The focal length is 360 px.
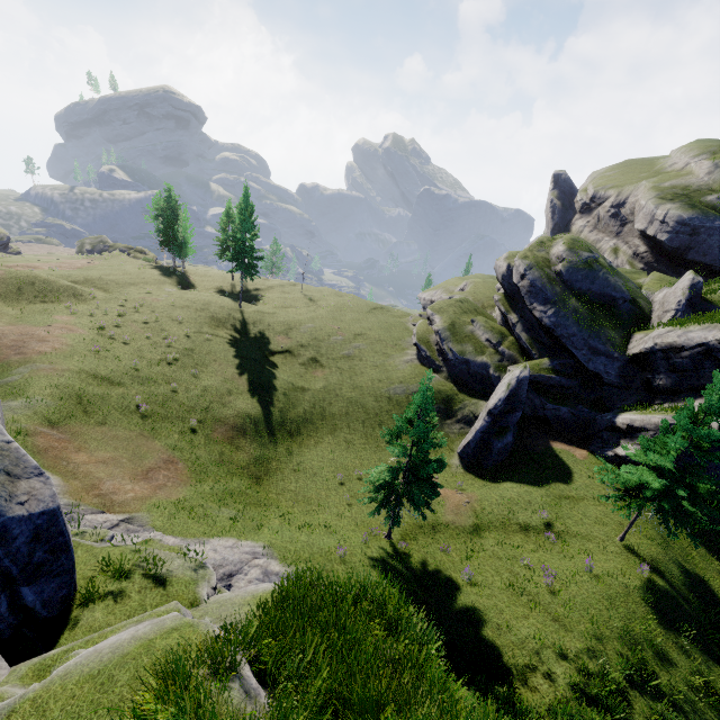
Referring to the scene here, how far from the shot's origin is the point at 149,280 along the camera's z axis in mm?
49438

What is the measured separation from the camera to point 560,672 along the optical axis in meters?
14.6

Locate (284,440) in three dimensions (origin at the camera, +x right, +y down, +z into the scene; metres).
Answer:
(-6.38, 6.76, 30.25)

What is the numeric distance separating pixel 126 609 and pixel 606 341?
33164 millimetres

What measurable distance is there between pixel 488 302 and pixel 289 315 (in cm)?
2701

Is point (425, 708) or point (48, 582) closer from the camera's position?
point (425, 708)

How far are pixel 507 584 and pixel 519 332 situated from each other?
2422 centimetres

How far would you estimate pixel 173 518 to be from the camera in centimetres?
1717

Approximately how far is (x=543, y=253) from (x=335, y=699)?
124 ft

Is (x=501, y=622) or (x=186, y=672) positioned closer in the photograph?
(x=186, y=672)

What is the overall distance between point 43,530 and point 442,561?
18.7m

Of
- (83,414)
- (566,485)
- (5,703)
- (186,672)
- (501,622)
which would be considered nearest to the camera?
(186,672)

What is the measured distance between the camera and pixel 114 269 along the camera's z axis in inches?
2024

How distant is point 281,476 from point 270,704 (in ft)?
74.0

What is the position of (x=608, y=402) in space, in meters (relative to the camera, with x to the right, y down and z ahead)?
(21.39, 3.64, 31.05)

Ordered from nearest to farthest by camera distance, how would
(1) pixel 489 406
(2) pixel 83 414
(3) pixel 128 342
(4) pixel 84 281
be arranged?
1. (2) pixel 83 414
2. (1) pixel 489 406
3. (3) pixel 128 342
4. (4) pixel 84 281

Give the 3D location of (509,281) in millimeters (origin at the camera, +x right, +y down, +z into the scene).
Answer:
(15773, -8273, 38094)

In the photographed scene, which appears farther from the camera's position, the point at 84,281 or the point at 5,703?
the point at 84,281

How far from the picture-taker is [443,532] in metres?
23.0

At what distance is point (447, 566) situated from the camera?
66.4ft

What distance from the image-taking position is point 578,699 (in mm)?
13648

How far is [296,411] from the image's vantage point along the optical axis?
33.9 m

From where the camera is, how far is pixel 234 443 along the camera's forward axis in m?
27.8
